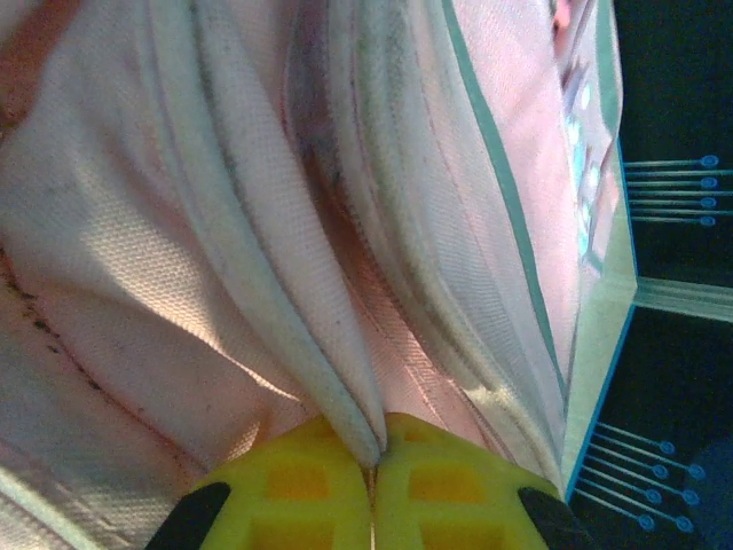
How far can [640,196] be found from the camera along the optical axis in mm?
642

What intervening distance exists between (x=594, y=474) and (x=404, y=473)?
0.74 metres

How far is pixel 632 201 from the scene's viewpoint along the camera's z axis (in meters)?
0.66

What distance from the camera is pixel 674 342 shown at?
0.72 meters

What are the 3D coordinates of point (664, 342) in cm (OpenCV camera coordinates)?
(49.5, 11.2, 73.2)

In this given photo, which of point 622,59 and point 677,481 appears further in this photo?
point 677,481

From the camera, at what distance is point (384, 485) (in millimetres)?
62

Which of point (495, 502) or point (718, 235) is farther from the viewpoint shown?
point (718, 235)

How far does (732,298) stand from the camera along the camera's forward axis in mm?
697

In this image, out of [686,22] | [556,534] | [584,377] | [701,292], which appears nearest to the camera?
[556,534]

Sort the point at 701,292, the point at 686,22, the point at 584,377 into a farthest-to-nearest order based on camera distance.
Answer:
the point at 701,292, the point at 584,377, the point at 686,22

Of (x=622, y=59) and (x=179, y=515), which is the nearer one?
(x=179, y=515)

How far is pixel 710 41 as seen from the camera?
44.9cm

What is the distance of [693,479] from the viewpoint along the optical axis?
0.61 meters

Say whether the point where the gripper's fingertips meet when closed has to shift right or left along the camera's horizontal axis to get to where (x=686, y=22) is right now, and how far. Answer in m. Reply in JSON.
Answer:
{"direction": "right", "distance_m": 0.321}

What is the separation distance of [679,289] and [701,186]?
0.23m

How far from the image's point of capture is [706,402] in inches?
25.72

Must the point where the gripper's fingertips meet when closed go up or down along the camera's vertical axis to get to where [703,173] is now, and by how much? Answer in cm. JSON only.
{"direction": "up", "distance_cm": 16.3}

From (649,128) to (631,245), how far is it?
203 mm

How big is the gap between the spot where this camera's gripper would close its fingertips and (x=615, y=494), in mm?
713

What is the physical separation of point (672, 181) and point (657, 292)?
244 mm

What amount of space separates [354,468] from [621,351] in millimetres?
824

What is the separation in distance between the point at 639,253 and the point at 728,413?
26.3cm

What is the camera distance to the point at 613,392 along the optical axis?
0.72 metres

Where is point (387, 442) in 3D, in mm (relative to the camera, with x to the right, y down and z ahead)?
(4, 29, 76)

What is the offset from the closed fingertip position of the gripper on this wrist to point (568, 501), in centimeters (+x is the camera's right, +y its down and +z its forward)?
(30.1, 30.5, 56.7)

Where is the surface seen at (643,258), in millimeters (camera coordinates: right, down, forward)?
(462, -27, 738)
